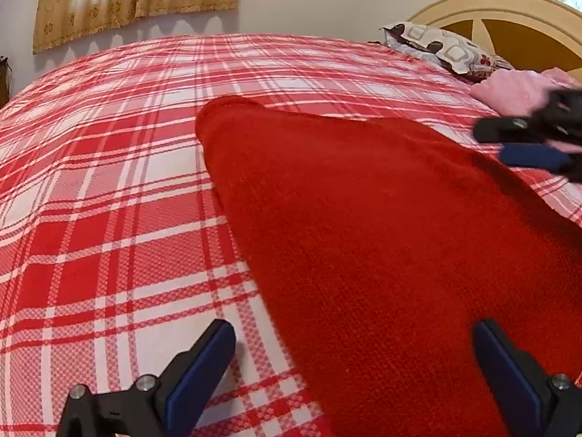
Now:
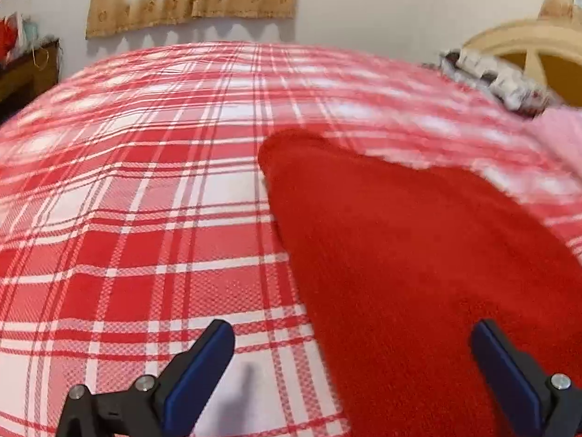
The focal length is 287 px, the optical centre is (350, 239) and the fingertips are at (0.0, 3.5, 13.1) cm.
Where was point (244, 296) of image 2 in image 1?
[187, 260]
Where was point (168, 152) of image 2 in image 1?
[113, 141]
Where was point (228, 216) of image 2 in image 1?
[170, 189]
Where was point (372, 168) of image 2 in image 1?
[309, 123]
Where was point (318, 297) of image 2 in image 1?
[263, 254]
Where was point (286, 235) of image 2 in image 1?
[224, 195]
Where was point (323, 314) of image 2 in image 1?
[268, 270]
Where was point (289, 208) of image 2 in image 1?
[225, 168]
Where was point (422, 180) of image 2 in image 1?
[362, 132]
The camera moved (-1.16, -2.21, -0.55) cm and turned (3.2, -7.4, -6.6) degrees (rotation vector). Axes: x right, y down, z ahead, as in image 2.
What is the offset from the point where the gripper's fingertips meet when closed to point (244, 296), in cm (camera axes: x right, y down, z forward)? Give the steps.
Match in image 1: (187, 260)
Lens distortion: too large to triangulate
Depth ≈ 15.1 cm
Right of the camera ≈ -5.9 cm
Down from the camera ≈ 3.2 cm
From the fingertips = (right, down, depth) - fingertips = (-5.9, 3.2, 15.1) - (0.0, 3.5, 13.1) = (-5.9, -0.3, 2.0) cm
Would closing now pinch that exact spot? no
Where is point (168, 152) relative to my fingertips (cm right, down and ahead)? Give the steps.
Match in image 1: (113, 141)
Lens distortion: too large to triangulate
Depth ≈ 23.3 cm
Right of the camera ≈ -18.0 cm
Down from the camera ≈ -8.7 cm
From the fingertips = (right, down, depth) - fingertips = (-18.0, -8.7, 23.3) - (0.0, 3.5, 13.1) = (-18.0, -12.2, 10.2) cm
Would closing now pinch that exact spot? no
